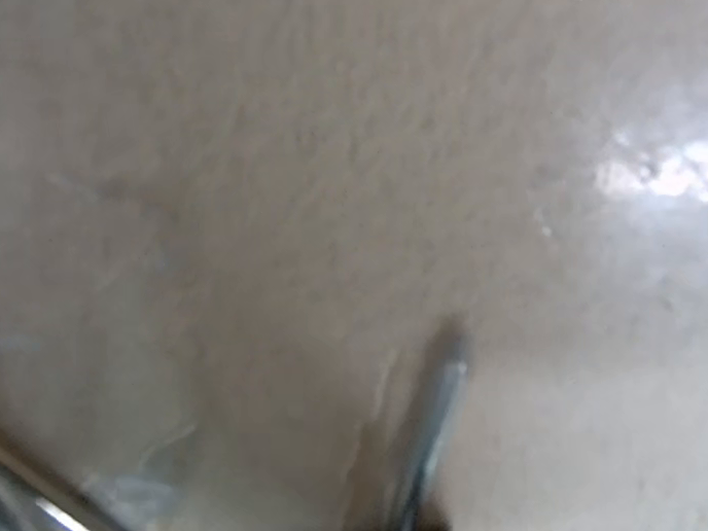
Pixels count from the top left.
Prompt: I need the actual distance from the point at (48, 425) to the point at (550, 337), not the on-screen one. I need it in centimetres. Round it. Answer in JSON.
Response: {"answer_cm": 5}

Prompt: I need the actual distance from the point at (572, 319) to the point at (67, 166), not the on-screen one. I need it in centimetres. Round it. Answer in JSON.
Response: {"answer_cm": 5}

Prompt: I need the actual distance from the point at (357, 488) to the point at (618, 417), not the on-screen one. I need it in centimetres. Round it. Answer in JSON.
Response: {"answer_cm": 3}

